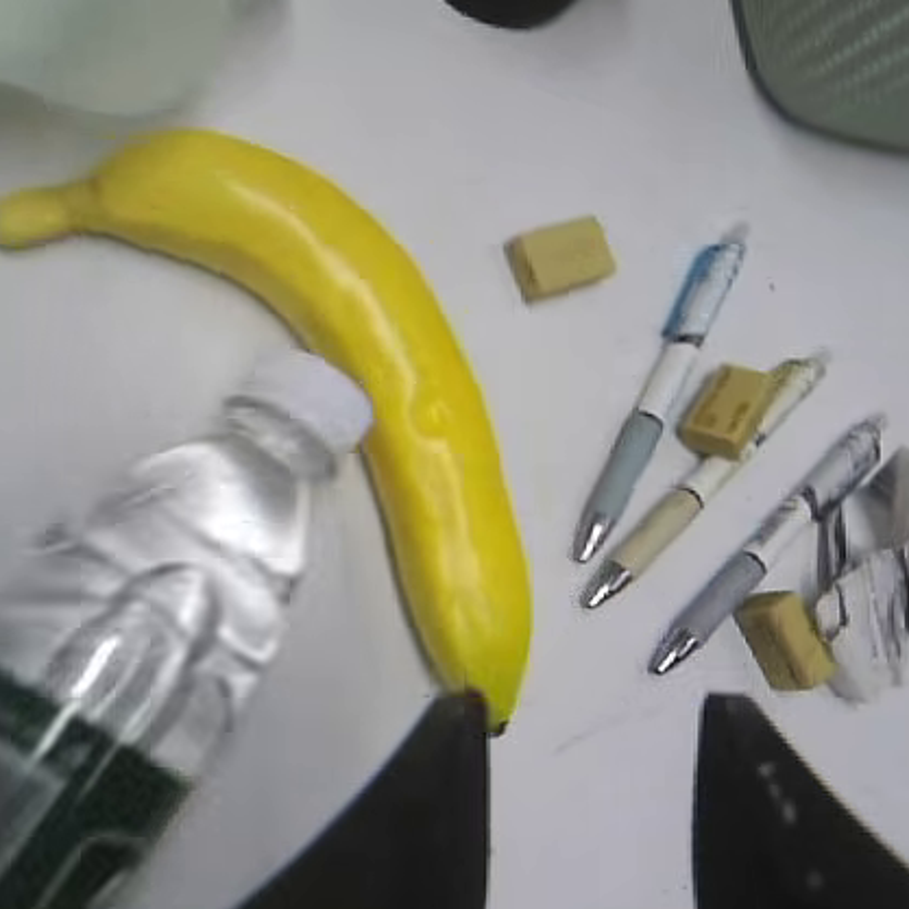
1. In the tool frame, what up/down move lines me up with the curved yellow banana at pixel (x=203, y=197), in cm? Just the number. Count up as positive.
4.4
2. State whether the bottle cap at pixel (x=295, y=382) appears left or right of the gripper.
left
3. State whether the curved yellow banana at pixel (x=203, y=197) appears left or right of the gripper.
left
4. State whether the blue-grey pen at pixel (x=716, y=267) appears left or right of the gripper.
right
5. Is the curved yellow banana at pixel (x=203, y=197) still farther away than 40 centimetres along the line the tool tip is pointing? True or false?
False
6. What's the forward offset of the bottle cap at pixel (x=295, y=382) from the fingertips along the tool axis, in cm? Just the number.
17.0
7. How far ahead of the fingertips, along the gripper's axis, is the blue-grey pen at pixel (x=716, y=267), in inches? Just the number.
12.0
